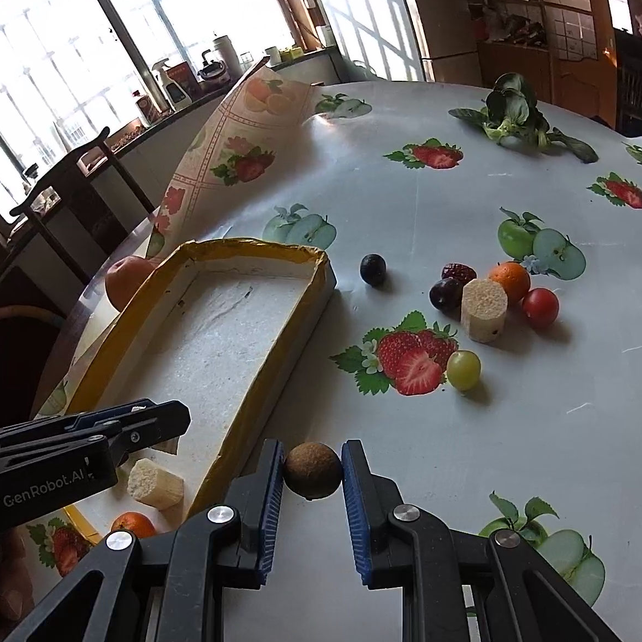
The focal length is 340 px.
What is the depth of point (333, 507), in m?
0.197
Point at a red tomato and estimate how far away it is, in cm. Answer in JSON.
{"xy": [540, 305], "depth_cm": 20.3}
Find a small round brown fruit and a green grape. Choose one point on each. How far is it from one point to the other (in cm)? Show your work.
Small round brown fruit: pixel (311, 469), depth ≈ 11.1 cm
Green grape: pixel (464, 364), depth ≈ 20.4 cm
Gap across the image ≈ 10.5 cm
Depth gap = 20.4 − 11.1 = 9.3 cm
Straight-line distance = √(gap across the image² + depth gap²) = √(10.5² + 9.3²) = 14.0 cm
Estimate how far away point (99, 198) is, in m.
0.942
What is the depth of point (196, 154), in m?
0.399
